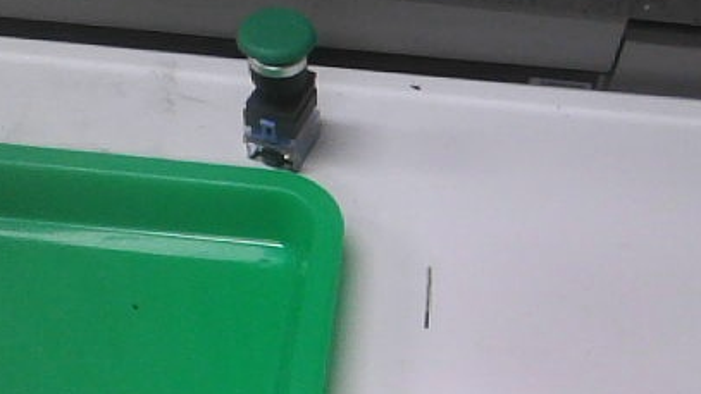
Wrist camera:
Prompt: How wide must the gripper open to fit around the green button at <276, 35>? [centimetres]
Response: 3.6cm

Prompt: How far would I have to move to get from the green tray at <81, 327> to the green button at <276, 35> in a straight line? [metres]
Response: 0.164m

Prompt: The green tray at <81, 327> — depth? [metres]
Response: 0.387m

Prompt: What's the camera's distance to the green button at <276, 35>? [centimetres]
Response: 40.5cm

